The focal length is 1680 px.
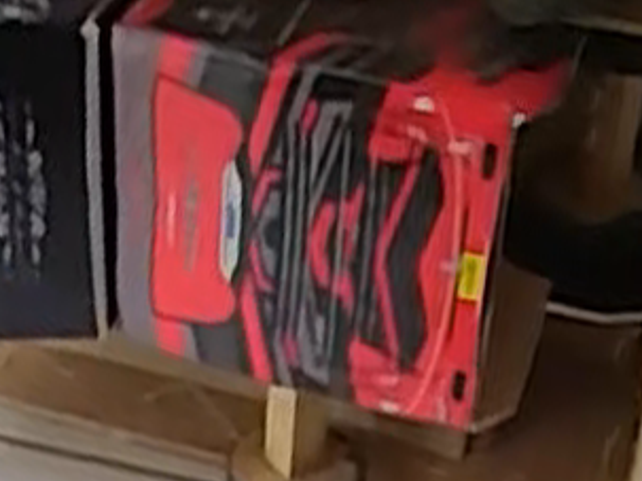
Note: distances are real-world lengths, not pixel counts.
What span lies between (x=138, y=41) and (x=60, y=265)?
98mm

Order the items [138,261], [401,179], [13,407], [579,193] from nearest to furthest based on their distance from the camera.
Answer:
1. [401,179]
2. [138,261]
3. [579,193]
4. [13,407]

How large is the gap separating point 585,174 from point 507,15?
14.4 centimetres

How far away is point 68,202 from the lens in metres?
0.596

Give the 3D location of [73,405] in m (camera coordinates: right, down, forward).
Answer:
(-0.116, 0.077, 0.792)

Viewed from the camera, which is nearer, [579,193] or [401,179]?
[401,179]

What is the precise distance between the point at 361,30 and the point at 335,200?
0.213 ft

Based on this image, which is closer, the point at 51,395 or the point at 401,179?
the point at 401,179

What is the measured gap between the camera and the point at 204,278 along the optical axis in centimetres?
60.2

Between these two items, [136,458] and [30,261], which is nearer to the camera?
[30,261]

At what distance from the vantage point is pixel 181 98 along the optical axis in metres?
0.564

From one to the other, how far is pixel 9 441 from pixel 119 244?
21.0cm

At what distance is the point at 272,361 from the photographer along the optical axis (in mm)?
612

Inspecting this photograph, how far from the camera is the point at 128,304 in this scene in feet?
2.032

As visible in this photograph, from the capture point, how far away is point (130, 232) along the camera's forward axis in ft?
1.970

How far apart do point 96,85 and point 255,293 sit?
93 mm

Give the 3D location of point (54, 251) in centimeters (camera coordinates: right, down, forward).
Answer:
(-9.6, 0.4, 60.6)

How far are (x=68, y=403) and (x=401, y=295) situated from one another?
0.880ft

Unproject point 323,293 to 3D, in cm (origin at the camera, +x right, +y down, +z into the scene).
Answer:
(0.1, 1.8, 58.3)

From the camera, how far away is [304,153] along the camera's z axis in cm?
55.7

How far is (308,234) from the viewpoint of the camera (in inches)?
22.59

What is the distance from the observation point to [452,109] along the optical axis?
1.740 ft

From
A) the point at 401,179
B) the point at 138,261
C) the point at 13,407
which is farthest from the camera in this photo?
the point at 13,407
